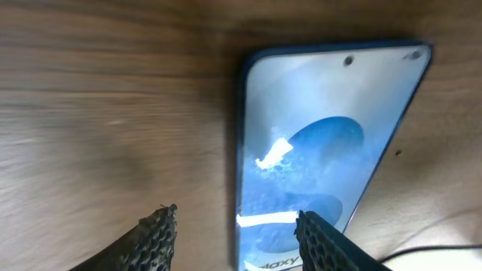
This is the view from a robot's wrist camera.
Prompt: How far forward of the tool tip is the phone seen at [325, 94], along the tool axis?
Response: 16 mm

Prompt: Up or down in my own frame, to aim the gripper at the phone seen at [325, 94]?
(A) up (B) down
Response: (A)

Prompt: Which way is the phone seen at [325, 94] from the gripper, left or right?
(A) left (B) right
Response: (B)

